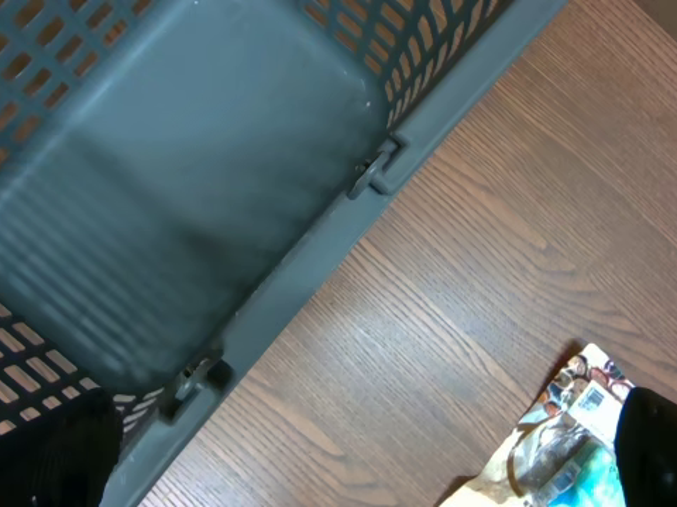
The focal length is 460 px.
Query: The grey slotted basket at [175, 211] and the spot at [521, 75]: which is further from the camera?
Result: the spot at [521, 75]
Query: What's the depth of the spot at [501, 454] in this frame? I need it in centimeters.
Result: approximately 44.0 centimeters
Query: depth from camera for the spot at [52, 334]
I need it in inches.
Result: approximately 15.2 inches
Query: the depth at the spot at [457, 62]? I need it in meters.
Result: approximately 0.162 meters
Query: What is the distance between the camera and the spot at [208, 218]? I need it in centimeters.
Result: approximately 40.1 centimeters
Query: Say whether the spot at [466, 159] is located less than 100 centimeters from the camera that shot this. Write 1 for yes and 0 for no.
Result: 1
